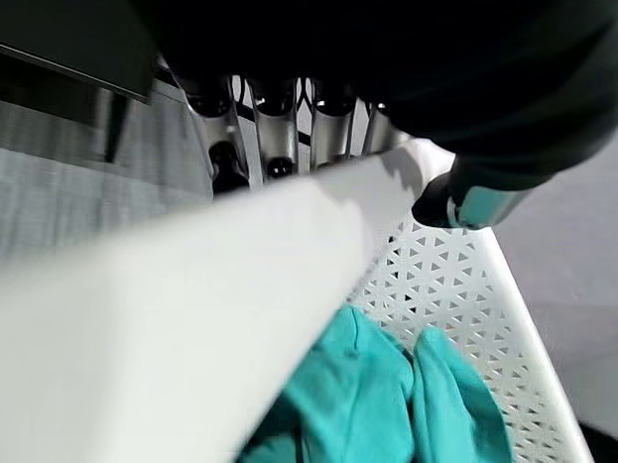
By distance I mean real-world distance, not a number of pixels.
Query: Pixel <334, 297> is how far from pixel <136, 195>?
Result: approx. 88.8 cm
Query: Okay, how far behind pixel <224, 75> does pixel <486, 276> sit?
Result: approx. 10.5 cm
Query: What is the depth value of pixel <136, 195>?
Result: approx. 82.8 cm
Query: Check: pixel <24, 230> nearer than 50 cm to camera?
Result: no
